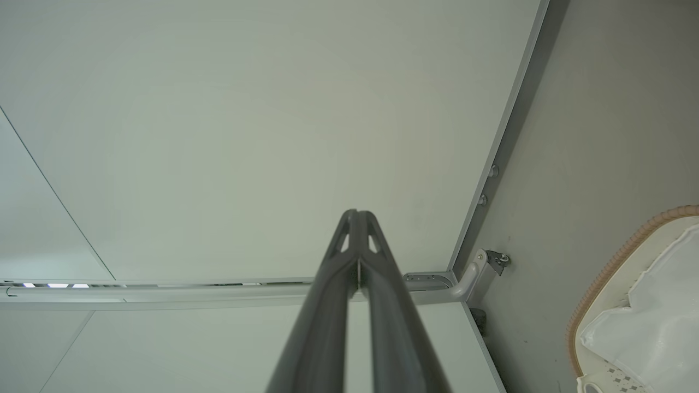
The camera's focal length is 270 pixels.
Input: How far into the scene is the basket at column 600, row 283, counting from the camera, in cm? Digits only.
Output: 31.8
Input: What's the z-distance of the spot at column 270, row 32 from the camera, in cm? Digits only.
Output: 48.9
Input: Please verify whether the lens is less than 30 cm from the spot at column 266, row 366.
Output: Nope.
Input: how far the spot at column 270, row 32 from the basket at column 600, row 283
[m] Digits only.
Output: 0.636
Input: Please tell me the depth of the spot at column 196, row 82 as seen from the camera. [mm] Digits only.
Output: 518
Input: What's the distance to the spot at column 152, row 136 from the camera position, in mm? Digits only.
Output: 563
